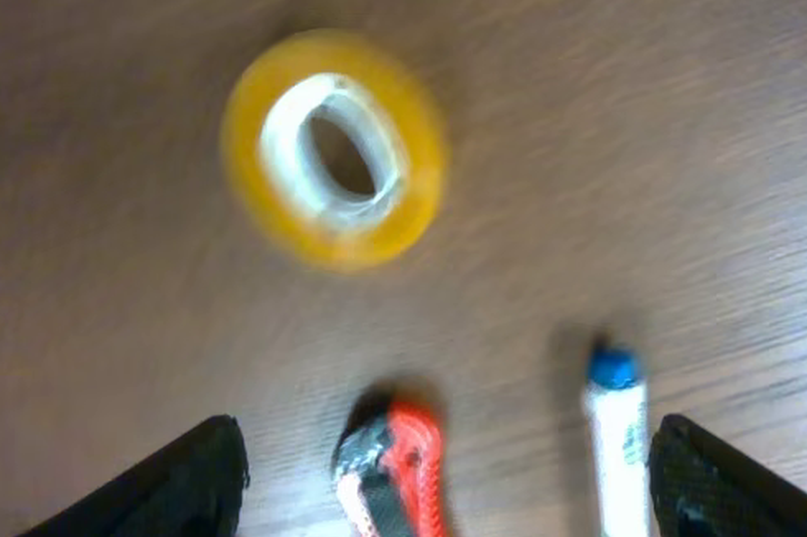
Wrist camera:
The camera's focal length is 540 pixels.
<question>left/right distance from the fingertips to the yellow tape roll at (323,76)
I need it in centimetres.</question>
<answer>Left 3.0 centimetres</answer>
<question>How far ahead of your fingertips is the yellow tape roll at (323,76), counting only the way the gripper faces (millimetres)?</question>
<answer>Roughly 62 millimetres</answer>
